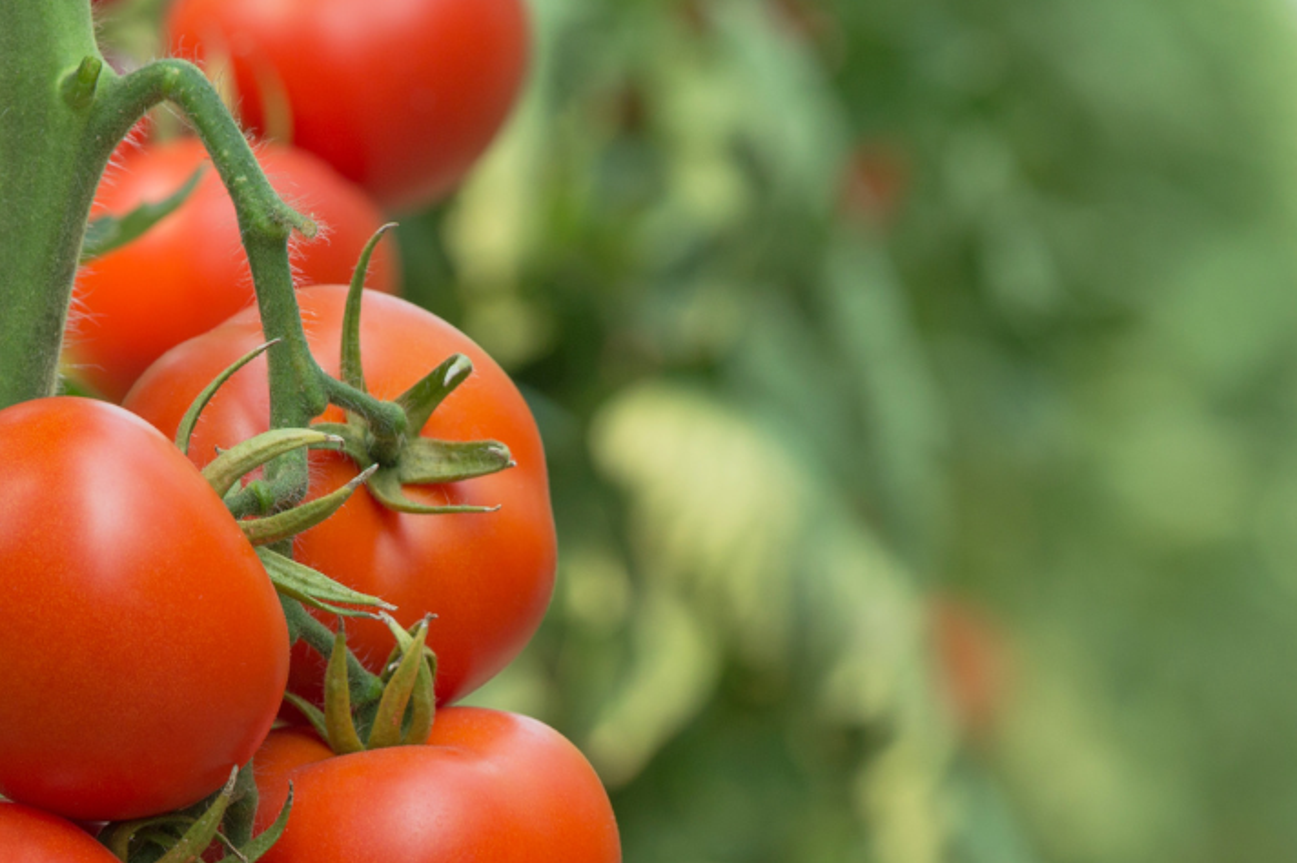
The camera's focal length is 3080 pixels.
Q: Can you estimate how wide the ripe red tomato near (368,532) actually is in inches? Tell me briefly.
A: Approximately 2.9 inches.
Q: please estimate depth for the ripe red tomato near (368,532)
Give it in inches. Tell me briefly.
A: I'd say 20.1 inches.
